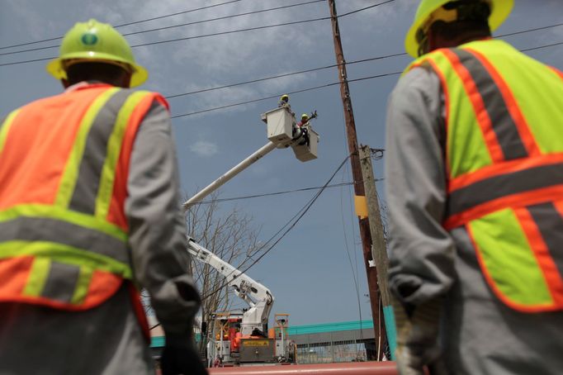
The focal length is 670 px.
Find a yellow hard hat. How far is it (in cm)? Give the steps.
Location: (96, 49)
Edge pixels: (60, 45), (146, 70)
Apparent size = √((146 - 60)² + (70 - 45)²) = 90 px
Actual size ≈ 25.1 cm
Depth = focal length × actual size / apparent size = 670 × 25.1 / 90 = 186.9 cm
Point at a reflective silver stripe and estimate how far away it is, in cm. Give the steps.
Location: (96, 154)
Edge pixels: (78, 210), (118, 91)
Apparent size = √((118 - 78)² + (210 - 91)²) = 126 px
Actual size ≈ 32.4 cm
Depth = focal length × actual size / apparent size = 670 × 32.4 / 126 = 172.3 cm
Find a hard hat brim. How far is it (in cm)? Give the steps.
Location: (95, 57)
Edge pixels: (47, 63), (148, 72)
Apparent size = √((148 - 47)² + (72 - 63)²) = 101 px
Actual size ≈ 29.6 cm
Depth = focal length × actual size / apparent size = 670 × 29.6 / 101 = 196.4 cm
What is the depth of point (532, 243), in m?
1.63
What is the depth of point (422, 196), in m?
1.69
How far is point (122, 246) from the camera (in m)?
1.72
